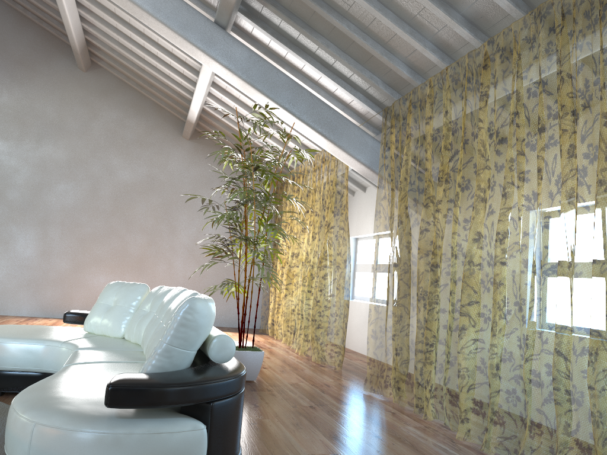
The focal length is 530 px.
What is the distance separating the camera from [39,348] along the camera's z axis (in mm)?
3458

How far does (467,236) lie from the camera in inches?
365

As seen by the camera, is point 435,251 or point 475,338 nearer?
point 475,338

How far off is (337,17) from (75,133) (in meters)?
6.00

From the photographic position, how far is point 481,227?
41.7 feet

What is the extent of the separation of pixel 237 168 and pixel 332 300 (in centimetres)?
584

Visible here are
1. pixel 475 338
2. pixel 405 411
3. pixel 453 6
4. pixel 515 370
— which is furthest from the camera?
pixel 475 338

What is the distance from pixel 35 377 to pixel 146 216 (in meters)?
5.67

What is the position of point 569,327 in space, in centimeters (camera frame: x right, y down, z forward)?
(543, 205, 1073)

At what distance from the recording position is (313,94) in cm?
514

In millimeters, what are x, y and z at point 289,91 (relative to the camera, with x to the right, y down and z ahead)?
(-134, -1309, 5059)

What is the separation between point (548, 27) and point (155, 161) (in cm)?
658

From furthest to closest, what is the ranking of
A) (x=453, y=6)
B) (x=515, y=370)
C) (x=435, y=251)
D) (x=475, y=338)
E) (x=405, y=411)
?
(x=435, y=251), (x=475, y=338), (x=515, y=370), (x=405, y=411), (x=453, y=6)

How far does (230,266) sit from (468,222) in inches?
169

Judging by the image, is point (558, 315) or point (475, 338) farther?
point (475, 338)

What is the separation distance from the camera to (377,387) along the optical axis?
9.34m

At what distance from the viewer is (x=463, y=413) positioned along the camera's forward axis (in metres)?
11.8

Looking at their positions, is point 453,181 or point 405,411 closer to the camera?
point 405,411

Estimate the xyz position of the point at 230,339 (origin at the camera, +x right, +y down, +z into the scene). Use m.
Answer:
(-0.31, 0.49, 2.27)

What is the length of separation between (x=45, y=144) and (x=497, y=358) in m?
10.0

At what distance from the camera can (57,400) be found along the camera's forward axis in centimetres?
195

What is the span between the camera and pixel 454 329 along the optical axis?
29.6 feet

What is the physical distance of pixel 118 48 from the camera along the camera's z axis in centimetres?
750
